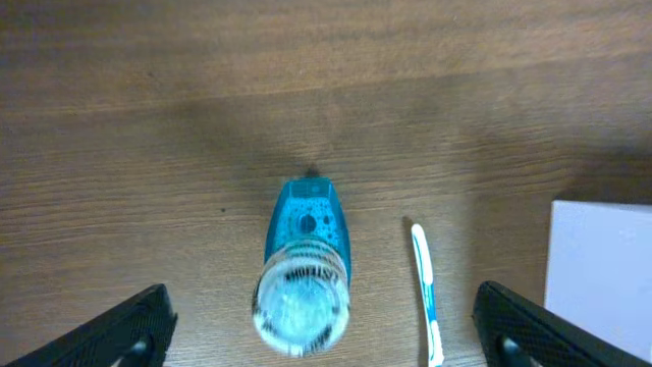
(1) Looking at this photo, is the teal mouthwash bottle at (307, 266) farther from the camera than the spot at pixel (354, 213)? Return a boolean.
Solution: false
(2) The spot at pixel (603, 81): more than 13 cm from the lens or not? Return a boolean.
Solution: true
